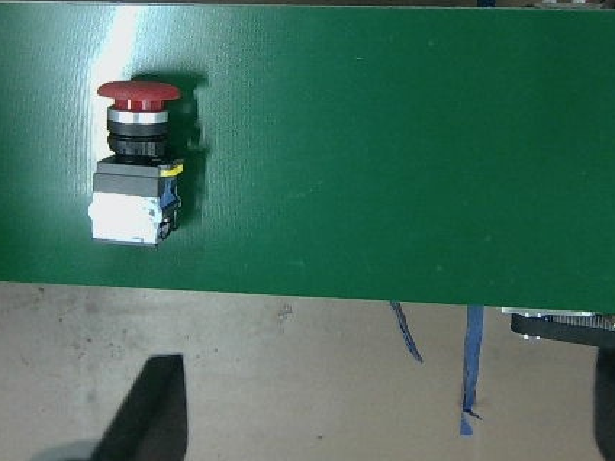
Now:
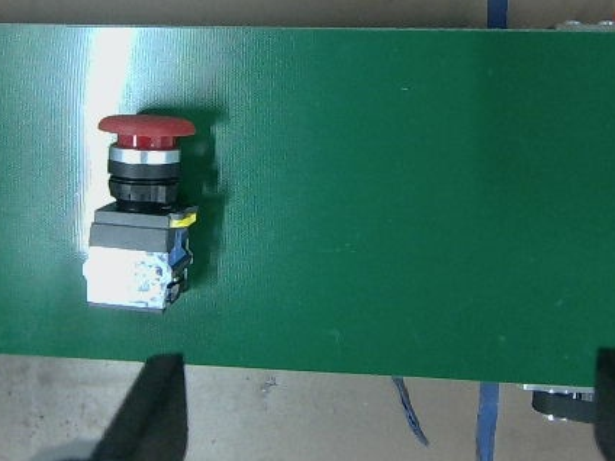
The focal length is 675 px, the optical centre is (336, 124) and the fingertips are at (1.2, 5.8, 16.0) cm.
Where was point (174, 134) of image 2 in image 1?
[162, 98]
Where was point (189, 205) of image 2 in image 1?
[176, 157]
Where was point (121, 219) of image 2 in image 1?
[119, 170]
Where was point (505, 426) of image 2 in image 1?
[488, 346]
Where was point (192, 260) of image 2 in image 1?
[180, 203]
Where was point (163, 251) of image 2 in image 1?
[154, 196]
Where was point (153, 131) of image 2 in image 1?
[144, 96]
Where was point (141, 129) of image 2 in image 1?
[134, 94]
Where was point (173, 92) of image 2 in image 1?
[161, 60]
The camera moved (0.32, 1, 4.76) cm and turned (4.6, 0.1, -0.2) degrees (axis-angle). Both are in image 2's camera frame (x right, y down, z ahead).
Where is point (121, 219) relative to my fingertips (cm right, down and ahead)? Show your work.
Same point in image 1: (119, 170)
Lens distortion: small
With the camera's turn undone = (119, 170) rotated by (-4.6, -0.1, 0.2) degrees = (116, 224)
Shift in x = 116 − 121 = -5 px, too small to triangulate
Depth ≈ 27.6 cm
Right of the camera = (x − centre x) × depth / focal length = (121 − 336) × 27.6 / 675 = -8.8 cm
Down from the camera = (y − centre y) × depth / focal length = (219 − 124) × 27.6 / 675 = 3.9 cm
Offset = (right, down, depth) − fingertips = (-8.8, 3.9, 27.6) − (1.2, 5.8, 16.0) = (-10.0, -1.9, 11.6) cm
Between the fingers? no
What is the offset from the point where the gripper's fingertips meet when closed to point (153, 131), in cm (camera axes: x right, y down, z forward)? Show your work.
Same point in image 1: (144, 96)
Lens distortion: small
With the camera's turn undone = (144, 96) rotated by (-4.6, -0.1, 0.2) degrees = (143, 150)
Shift in y = 150 − 131 = 19 px
Pixels from centre = 150 − 124 = 26 px
Depth = (focal length × move down − pixels from centre × move ahead) / shift = (675 × 1 − 26 × 4.76) / 19 = (675 − 123.76) / 19 = 551.24 / 19 = 29.0 cm
Right of the camera = (x − centre x) × depth / focal length = (153 − 336) × 29.0 / 675 = -7.9 cm
Down from the camera = (y − centre y) × depth / focal length = (131 − 124) × 29.0 / 675 = 0.3 cm
Offset = (right, down, depth) − fingertips = (-7.9, 0.3, 29.0) − (1.2, 5.8, 16.0) = (-9.1, -5.5, 13.0) cm
Between the fingers? no
